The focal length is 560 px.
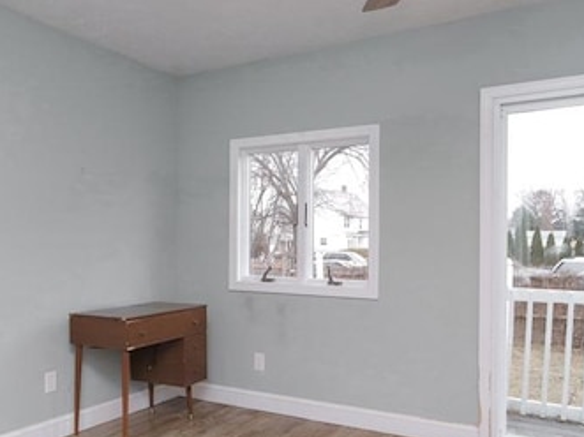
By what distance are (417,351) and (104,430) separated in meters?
2.02

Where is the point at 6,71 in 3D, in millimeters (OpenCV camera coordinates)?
(-1617, -834, 3025)

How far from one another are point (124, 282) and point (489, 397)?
95.2 inches

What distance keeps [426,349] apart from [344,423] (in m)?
0.73

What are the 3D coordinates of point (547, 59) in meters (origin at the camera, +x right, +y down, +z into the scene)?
(1.38, -0.87, 3.31)

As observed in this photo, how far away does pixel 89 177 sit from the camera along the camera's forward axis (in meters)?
3.57

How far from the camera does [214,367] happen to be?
417 centimetres

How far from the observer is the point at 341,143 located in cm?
392

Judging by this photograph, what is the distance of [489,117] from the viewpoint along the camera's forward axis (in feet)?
11.3

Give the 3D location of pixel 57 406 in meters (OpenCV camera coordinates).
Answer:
(-1.43, 1.15, 3.26)

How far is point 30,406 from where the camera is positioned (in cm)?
310

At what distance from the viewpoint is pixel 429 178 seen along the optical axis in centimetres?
358

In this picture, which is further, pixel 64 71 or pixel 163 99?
pixel 163 99

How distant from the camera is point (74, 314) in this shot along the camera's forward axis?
131 inches

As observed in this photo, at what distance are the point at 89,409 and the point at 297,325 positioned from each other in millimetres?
1494

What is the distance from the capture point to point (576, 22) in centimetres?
325

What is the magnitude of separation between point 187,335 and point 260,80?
1894 mm

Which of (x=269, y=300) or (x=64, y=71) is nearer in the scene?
(x=64, y=71)

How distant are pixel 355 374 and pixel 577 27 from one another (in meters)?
2.36

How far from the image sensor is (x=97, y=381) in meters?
3.56

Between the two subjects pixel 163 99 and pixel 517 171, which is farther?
pixel 163 99
